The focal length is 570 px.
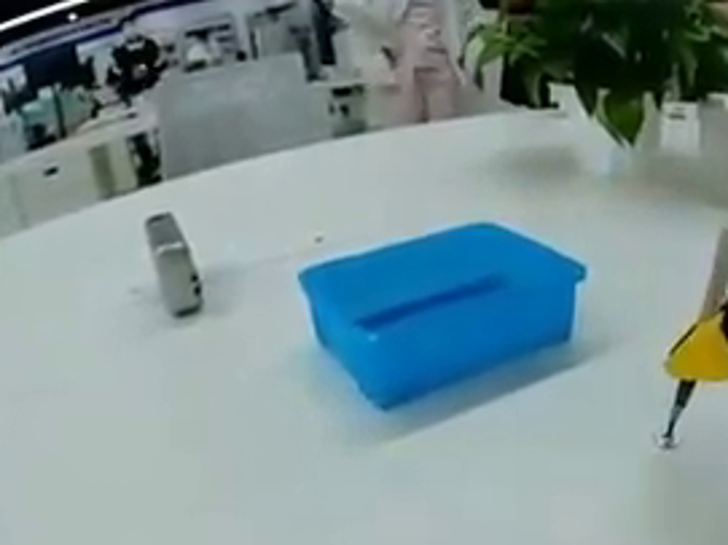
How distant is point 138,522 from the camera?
0.265m

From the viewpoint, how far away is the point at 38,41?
458.4 cm

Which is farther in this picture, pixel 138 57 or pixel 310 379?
pixel 138 57

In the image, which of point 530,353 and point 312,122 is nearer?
point 530,353

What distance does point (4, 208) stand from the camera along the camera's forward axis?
223.2 cm

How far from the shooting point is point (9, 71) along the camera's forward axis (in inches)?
179.21

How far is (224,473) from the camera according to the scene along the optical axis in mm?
295

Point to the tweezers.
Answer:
(672, 406)

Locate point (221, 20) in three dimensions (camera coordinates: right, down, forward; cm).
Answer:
(-131.2, -250.2, 501.5)

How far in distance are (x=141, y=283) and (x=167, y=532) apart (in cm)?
37.5

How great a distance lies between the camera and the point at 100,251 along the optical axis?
2.377 feet

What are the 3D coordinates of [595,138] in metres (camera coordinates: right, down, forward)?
(0.330, -0.203, 0.757)

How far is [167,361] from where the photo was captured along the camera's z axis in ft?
1.376

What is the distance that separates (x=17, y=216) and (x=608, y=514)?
2.685 m

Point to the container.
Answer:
(444,310)

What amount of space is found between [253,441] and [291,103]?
60.11 inches

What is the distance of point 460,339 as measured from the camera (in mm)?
336

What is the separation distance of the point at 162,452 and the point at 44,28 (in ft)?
18.899

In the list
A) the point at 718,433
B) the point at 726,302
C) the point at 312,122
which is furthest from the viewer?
the point at 312,122
